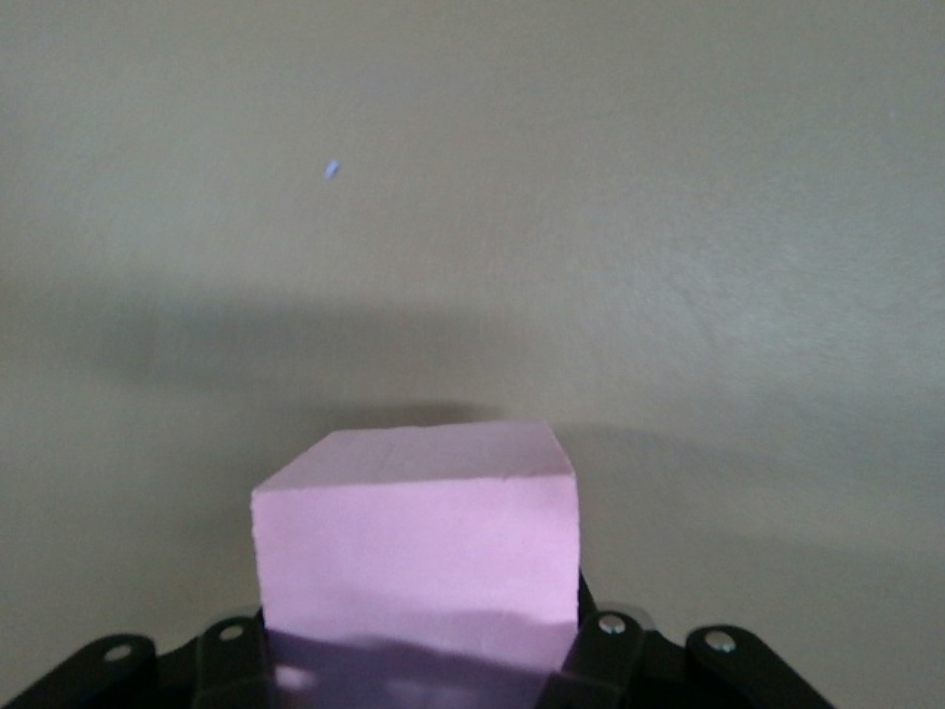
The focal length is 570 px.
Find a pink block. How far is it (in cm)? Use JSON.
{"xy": [418, 547], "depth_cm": 11.0}
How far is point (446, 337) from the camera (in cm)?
21.2
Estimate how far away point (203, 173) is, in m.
0.213
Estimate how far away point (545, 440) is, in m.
0.146
